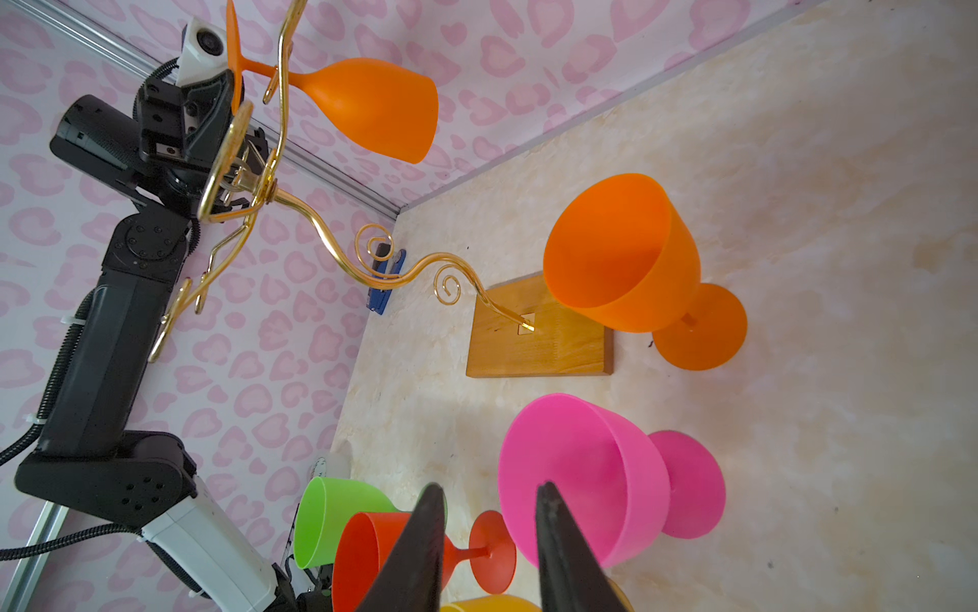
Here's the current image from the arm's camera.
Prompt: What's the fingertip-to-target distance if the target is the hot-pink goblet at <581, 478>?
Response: 17.5 cm

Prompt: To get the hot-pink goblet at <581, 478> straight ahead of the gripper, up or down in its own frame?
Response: down

